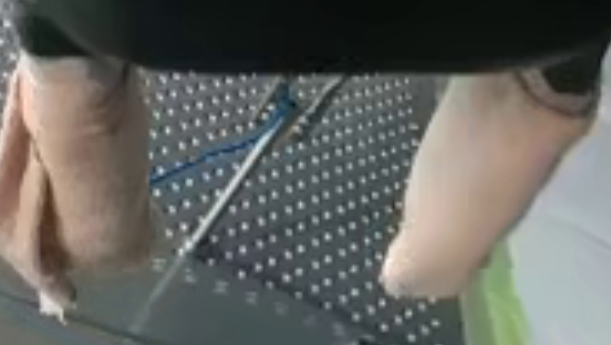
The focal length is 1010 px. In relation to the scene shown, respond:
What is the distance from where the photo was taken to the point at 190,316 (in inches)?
21.95

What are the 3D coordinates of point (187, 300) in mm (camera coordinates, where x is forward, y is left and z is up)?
(564, 66, -72)

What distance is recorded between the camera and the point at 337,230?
2.207 feet

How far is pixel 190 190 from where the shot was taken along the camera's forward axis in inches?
24.63

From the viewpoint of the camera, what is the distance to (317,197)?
0.686 metres

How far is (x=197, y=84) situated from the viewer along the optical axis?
703 mm

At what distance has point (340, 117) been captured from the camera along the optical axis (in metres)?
0.764

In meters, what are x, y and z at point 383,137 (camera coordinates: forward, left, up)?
(0.774, -0.059, 0.027)

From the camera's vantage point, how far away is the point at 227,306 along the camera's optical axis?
1.894 feet

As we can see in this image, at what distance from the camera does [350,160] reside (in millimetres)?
733

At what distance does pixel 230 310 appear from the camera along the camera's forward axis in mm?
576

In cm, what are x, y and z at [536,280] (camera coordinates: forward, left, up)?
(75.1, -16.7, -7.9)

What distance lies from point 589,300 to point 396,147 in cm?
18.1

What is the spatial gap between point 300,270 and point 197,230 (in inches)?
3.14
